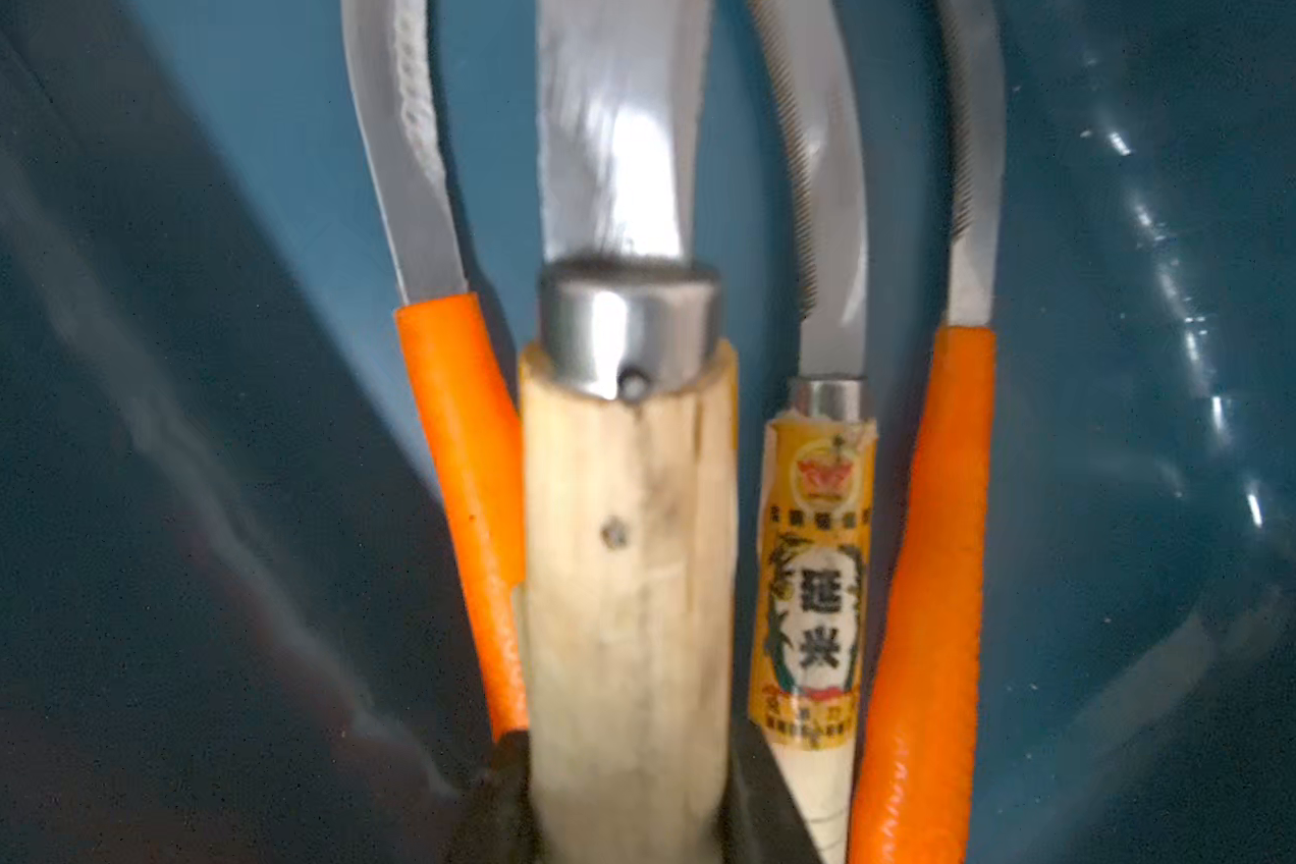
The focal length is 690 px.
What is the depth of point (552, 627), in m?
0.064
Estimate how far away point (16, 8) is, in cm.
11.8
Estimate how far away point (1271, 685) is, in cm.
17.3
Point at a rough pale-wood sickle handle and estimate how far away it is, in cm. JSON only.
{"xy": [628, 471], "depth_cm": 5.8}
